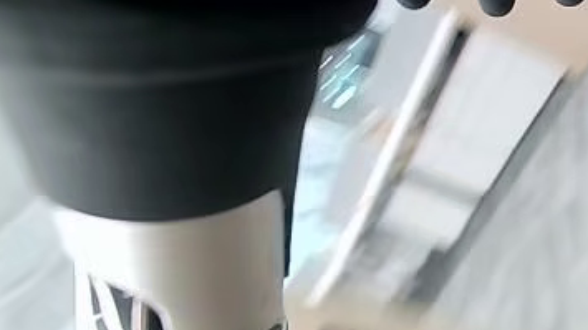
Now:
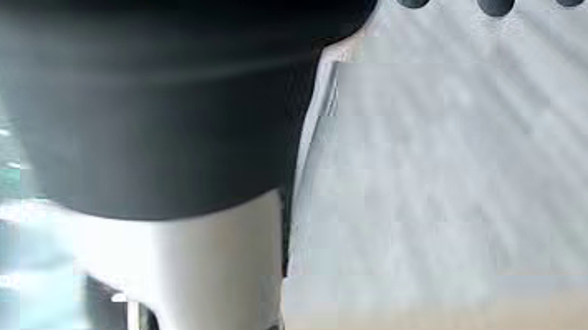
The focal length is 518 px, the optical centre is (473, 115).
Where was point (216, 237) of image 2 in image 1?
on the gripper
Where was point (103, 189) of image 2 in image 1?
on the gripper
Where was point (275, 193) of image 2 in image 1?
on the gripper
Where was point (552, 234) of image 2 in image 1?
out of view
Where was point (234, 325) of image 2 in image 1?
on the gripper
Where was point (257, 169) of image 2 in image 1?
on the gripper
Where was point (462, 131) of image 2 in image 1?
out of view
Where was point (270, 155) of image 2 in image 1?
on the gripper
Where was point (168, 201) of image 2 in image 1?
on the gripper
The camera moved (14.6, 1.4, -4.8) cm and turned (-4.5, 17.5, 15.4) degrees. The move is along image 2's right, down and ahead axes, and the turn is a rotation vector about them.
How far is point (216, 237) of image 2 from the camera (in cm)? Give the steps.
In image 1: it moves with the camera, so can't triangulate
Depth ≈ 6.9 cm
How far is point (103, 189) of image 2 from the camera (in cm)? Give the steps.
In image 1: it moves with the camera, so can't triangulate
Depth ≈ 6.1 cm
